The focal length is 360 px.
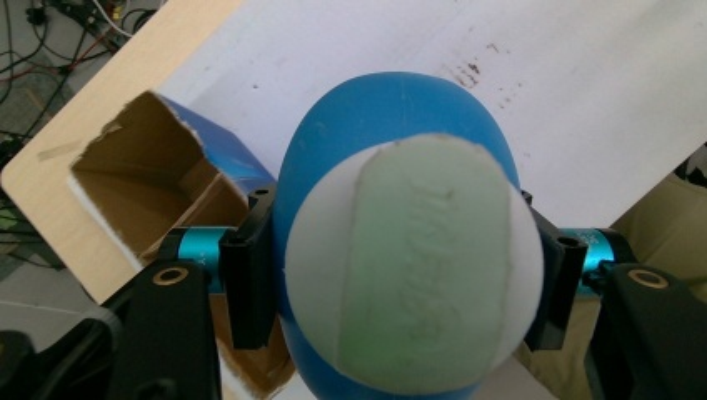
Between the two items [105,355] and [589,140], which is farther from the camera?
[589,140]

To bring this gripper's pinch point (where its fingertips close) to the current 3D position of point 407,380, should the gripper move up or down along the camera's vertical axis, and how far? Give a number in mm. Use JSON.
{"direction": "down", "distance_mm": 26}

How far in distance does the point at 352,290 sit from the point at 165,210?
1.259ft

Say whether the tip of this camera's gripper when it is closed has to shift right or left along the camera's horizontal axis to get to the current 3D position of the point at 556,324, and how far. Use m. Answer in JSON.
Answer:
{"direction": "right", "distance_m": 0.037}

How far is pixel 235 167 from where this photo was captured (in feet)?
1.079

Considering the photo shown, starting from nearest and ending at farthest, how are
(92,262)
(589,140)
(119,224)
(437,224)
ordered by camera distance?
(437,224)
(119,224)
(589,140)
(92,262)

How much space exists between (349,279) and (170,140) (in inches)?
14.79

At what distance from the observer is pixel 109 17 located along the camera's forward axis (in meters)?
1.144

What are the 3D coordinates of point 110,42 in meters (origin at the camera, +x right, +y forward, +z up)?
(-0.786, 1.161, 0.510)

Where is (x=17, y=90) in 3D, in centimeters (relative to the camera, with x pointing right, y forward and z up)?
(-112.6, 120.5, 36.6)

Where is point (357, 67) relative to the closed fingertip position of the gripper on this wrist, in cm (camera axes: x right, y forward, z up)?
(-0.5, 32.7, 16.9)

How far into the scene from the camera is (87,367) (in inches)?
2.52

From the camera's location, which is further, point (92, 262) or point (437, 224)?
point (92, 262)

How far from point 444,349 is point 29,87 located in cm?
163.2

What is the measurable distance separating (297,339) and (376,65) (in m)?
0.402

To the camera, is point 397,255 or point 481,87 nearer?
point 397,255

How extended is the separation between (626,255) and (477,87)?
0.379 meters

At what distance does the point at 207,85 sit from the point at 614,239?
47.2 centimetres

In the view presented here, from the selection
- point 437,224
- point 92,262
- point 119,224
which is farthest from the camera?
point 92,262

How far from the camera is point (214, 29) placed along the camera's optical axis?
46.3cm

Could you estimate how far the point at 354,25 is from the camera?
1.450 feet

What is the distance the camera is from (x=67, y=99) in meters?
1.183

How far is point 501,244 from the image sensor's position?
0.209 feet

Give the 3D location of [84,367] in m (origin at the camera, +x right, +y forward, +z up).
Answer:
(-0.048, 0.064, -0.030)

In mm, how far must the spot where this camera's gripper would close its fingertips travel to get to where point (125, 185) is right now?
340

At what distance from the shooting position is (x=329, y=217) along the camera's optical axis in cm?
6.6

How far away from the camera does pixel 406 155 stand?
63 mm
